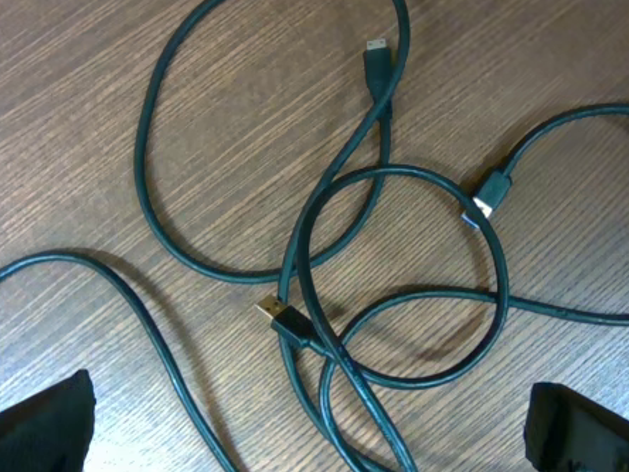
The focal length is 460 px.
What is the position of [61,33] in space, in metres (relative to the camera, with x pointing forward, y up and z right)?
(0.267, 0.118, -0.148)

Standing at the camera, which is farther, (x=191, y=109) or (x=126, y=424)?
(x=191, y=109)

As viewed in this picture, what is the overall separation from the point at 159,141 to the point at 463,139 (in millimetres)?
169

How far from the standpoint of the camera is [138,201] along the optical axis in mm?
251

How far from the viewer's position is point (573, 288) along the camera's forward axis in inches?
9.41

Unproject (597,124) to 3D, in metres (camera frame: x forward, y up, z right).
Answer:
(0.252, 0.062, 0.157)

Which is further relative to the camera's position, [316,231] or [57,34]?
[57,34]

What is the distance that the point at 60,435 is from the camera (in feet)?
0.271

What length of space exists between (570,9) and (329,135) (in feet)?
0.523

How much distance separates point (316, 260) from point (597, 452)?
175 mm

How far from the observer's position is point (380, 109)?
239 mm

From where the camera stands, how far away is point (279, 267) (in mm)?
244

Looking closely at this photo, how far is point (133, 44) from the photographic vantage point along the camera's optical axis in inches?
10.42

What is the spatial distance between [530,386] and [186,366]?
0.177 meters

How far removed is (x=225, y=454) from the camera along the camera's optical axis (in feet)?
0.752

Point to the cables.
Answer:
[393, 251]

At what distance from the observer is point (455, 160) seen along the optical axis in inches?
9.87
